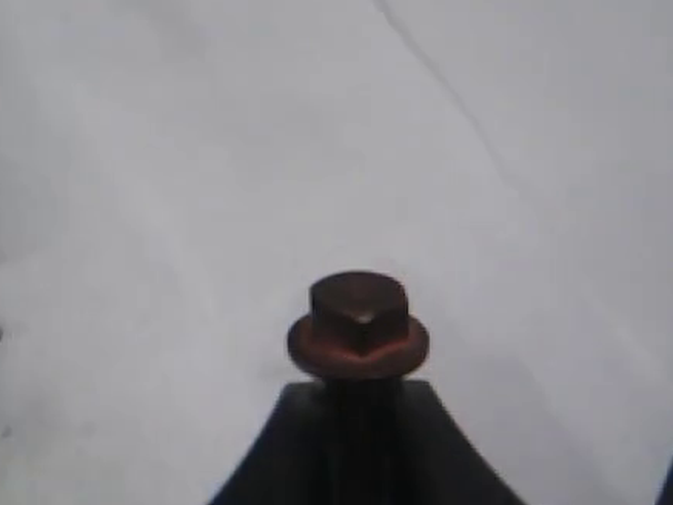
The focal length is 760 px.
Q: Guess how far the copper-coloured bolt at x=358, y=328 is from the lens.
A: ~0.098 m
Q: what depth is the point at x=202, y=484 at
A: ~0.394 m
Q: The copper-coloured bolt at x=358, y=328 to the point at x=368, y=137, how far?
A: ~0.562 m
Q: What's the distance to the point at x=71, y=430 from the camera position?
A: ~0.372 m
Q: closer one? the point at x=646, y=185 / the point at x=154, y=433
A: the point at x=154, y=433
